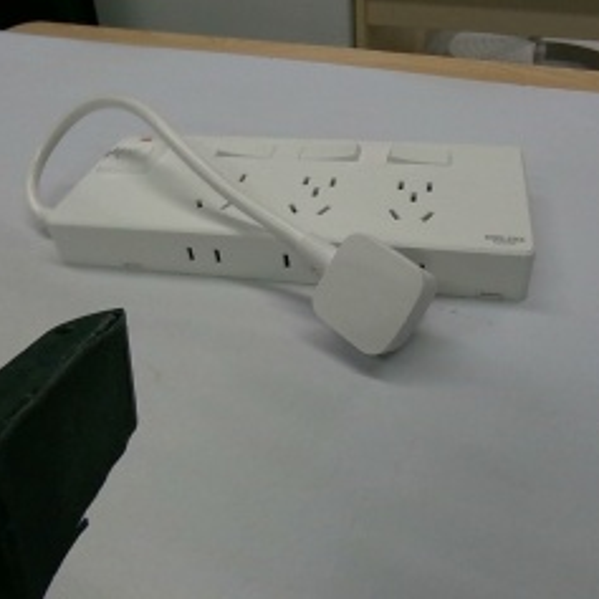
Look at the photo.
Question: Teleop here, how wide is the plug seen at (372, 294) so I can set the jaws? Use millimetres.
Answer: roughly 37mm

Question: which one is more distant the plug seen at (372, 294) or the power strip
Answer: the power strip

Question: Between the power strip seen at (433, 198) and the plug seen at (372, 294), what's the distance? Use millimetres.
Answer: roughly 69mm

